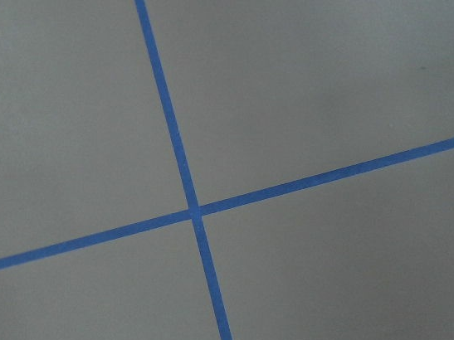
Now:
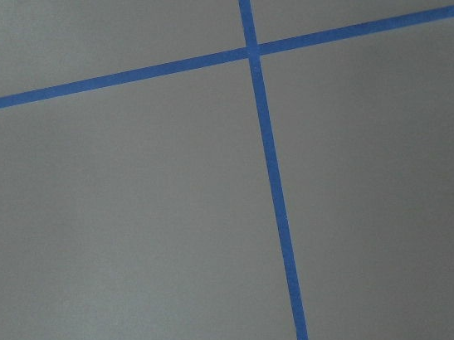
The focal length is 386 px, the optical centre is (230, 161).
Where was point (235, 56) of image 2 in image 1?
[179, 218]
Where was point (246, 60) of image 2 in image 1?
[189, 220]
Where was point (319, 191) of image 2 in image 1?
out of view
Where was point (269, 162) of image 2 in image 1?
[218, 316]
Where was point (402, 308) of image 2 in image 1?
out of view
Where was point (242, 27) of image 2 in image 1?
[184, 192]
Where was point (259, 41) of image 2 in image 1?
[200, 203]
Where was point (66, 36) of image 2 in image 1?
[20, 209]
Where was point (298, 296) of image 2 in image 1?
out of view
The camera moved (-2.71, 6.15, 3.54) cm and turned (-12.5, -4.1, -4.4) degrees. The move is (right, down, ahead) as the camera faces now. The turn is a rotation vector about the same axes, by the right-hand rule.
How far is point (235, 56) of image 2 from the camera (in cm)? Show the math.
In image 1: (179, 218)
Lens distortion: small
Without the rotation = (179, 218) rotated by (12.5, 4.1, 4.4) degrees = (206, 130)
Parallax in y = 130 - 56 = 74 px
Pixels from centre = 130 - 161 = -31 px
Depth = (focal length * move down - pixels from centre * move ahead) / parallax = (386 * 6.15 - (-31) * 3.54) / 74 = (2373.9 - (-109.74)) / 74 = 2483.64 / 74 = 33.6 cm
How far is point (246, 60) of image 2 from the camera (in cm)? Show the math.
In image 1: (189, 220)
Lens distortion: small
Without the rotation = (189, 220) rotated by (12.5, 4.1, 4.4) degrees = (216, 133)
Parallax in y = 133 - 60 = 73 px
Pixels from centre = 133 - 161 = -28 px
Depth = (focal length * move down - pixels from centre * move ahead) / parallax = (386 * 6.15 - (-28) * 3.54) / 73 = (2373.9 - (-99.12)) / 73 = 2473.02 / 73 = 33.9 cm
